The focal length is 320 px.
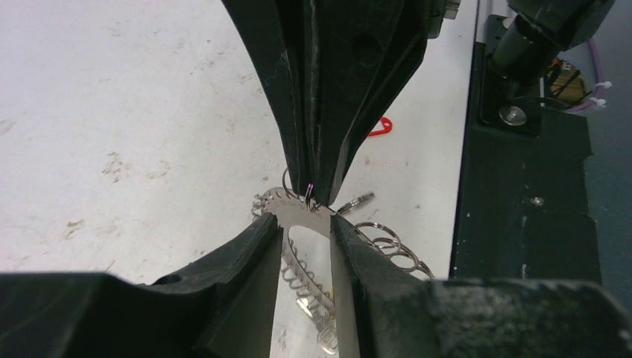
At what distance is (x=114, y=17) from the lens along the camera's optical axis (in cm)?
43.7

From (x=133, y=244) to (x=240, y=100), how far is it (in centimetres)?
19.2

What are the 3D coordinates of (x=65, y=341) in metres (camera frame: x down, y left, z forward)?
(0.015, 0.024, 0.030)

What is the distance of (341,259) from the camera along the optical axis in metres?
0.098

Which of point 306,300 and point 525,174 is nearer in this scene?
point 306,300

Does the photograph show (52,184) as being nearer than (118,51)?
Yes

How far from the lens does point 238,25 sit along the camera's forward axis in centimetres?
9.2

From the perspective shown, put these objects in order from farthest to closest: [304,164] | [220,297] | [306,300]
[306,300] → [304,164] → [220,297]

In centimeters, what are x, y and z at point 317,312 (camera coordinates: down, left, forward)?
(11.0, -0.2, 27.5)

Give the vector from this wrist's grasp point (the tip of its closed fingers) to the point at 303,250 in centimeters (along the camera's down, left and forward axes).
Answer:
(4.6, 0.5, 15.1)

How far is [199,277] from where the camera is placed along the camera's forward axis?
0.075 meters

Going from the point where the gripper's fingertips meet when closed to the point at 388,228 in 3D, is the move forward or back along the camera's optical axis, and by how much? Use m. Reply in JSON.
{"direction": "forward", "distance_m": 0.163}

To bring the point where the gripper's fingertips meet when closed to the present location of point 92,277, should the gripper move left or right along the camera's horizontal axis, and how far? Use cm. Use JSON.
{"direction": "left", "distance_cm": 1.8}

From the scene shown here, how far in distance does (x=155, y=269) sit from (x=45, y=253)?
0.105 metres

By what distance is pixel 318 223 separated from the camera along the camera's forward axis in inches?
6.86

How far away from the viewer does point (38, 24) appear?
427 mm

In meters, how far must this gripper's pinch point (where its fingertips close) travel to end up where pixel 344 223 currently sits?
0.029

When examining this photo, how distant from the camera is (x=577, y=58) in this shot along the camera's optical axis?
428 millimetres

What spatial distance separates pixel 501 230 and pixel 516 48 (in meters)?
0.211

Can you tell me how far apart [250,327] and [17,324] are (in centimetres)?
6.9

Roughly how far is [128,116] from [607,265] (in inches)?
20.25

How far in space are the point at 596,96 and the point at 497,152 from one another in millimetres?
166

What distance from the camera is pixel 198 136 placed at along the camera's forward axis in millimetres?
354

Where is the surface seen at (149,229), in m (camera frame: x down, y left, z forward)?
(0.044, 0.157, 0.306)

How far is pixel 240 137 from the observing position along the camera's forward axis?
0.355m

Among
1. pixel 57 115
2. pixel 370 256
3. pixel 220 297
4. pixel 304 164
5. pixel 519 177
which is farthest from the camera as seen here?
pixel 57 115
